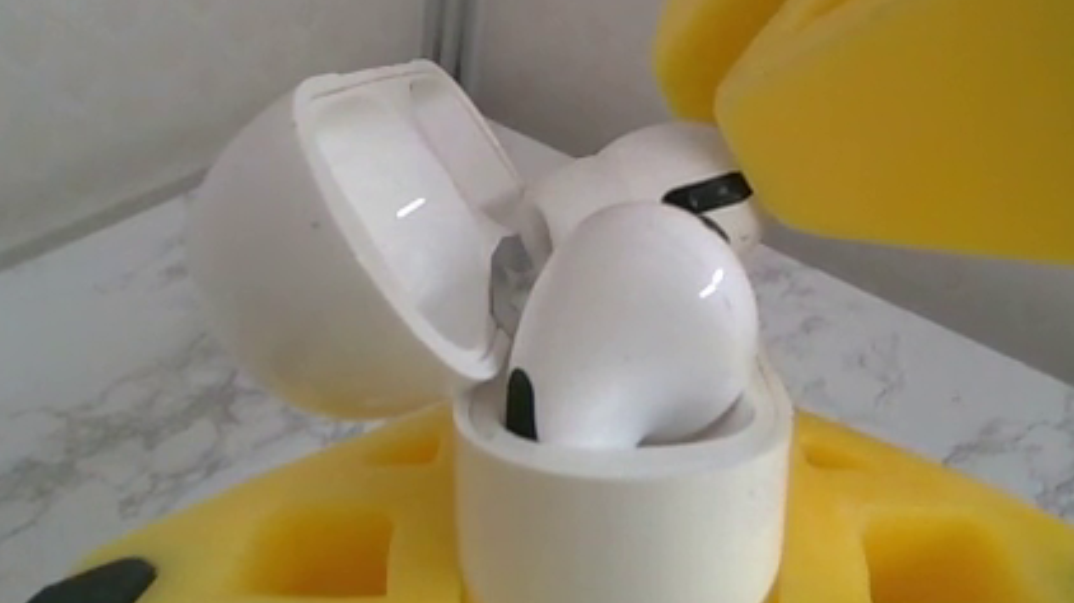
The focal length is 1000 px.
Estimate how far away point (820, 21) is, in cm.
7.8
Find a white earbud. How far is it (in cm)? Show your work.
Location: (634, 347)
Edge pixels: (520, 324), (757, 324)
Apparent span = 757 − 520 = 237 px
Physical span ≈ 1.4 cm
Distance from the camera = focal length × physical span / apparent span = 1000 × 1.4 / 237 = 5.9 cm
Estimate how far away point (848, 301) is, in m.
0.700
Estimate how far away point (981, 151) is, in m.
0.073
